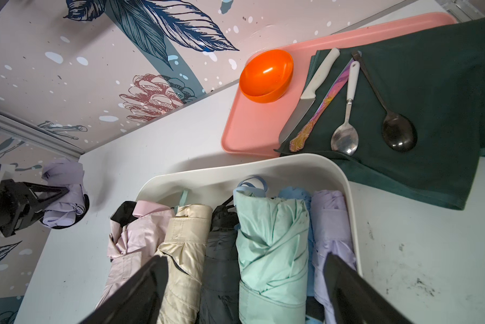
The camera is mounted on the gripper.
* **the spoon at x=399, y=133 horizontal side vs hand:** right
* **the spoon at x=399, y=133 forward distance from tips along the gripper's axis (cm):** 18.5
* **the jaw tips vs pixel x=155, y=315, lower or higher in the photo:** higher
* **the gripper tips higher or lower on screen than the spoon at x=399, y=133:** lower
